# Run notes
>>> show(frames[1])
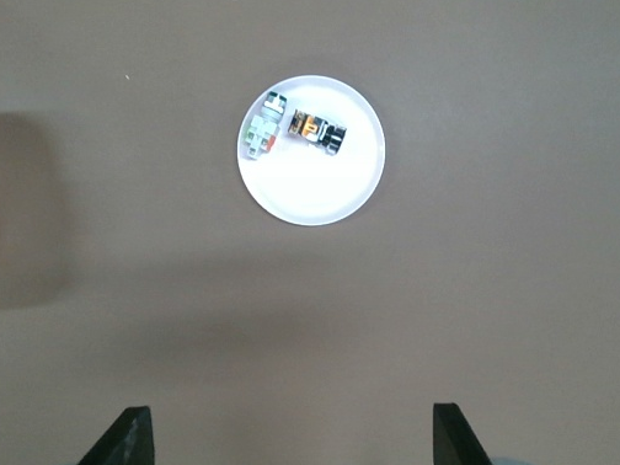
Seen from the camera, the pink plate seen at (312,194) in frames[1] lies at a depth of 616 millimeters.
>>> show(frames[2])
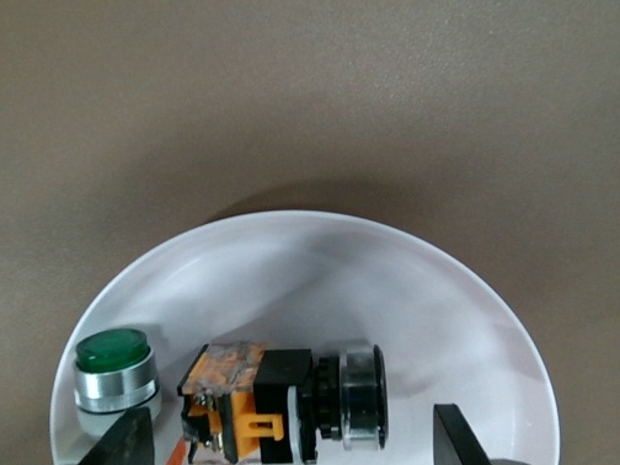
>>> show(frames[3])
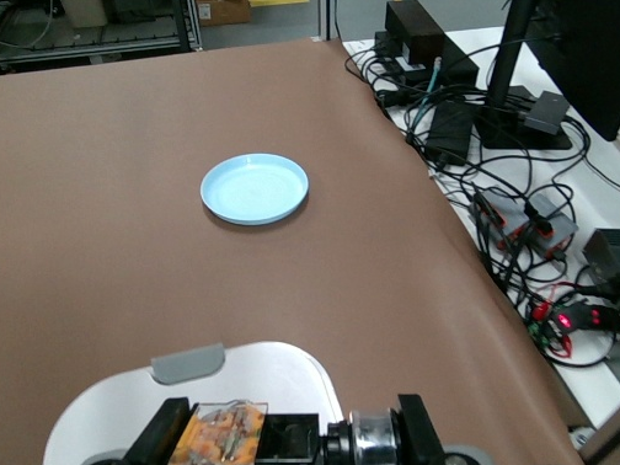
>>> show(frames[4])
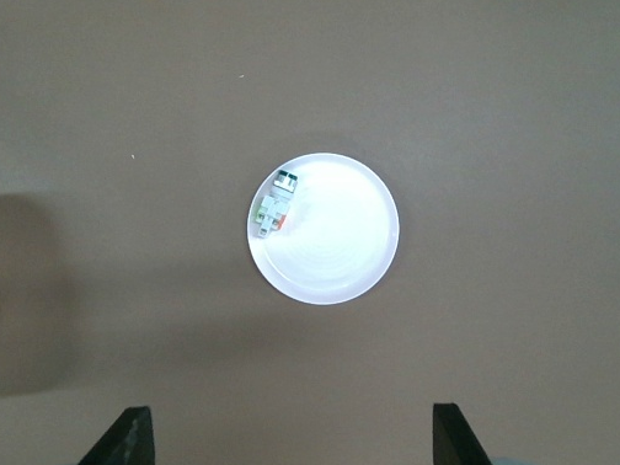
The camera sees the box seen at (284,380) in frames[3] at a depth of 417 millimeters.
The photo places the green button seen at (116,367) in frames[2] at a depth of 159 millimeters.
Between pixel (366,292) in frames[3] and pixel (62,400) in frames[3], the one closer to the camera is pixel (62,400) in frames[3].
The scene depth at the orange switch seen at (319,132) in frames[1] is 575 millimeters.
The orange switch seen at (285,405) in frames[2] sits 150 millimeters from the camera.
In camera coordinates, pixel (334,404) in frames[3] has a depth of 404 millimeters.
